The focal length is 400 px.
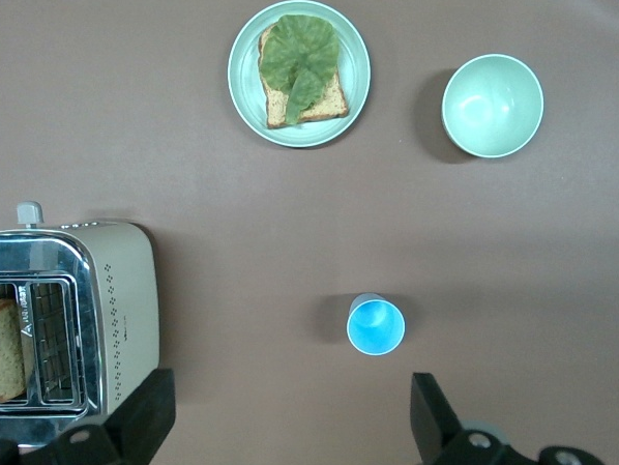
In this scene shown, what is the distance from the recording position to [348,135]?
59.3 cm

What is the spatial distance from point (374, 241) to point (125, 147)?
39.7cm

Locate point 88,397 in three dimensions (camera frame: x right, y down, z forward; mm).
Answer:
(-255, 190, 460)

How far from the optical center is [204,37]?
1.926ft

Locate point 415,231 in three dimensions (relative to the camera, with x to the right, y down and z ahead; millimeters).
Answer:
(160, -1, 602)

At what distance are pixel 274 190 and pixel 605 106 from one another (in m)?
0.501

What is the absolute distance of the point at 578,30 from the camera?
22.47 inches

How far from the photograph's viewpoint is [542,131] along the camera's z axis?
0.584 meters

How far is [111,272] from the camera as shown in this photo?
0.483 meters

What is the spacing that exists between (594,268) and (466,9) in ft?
1.414

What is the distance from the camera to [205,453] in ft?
2.109

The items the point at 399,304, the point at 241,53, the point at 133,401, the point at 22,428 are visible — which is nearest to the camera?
the point at 133,401

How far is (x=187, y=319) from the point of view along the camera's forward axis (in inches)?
24.58

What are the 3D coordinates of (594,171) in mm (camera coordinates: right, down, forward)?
(426, -91, 586)

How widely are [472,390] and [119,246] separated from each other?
56.3 centimetres

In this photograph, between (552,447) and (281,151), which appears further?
(281,151)

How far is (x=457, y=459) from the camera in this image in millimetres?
98

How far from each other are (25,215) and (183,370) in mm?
312

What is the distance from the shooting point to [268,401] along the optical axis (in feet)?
2.074

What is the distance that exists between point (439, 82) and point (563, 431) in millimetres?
583

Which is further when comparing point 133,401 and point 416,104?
point 416,104

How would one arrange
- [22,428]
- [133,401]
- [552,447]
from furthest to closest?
[22,428]
[133,401]
[552,447]

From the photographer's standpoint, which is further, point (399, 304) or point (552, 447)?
point (399, 304)
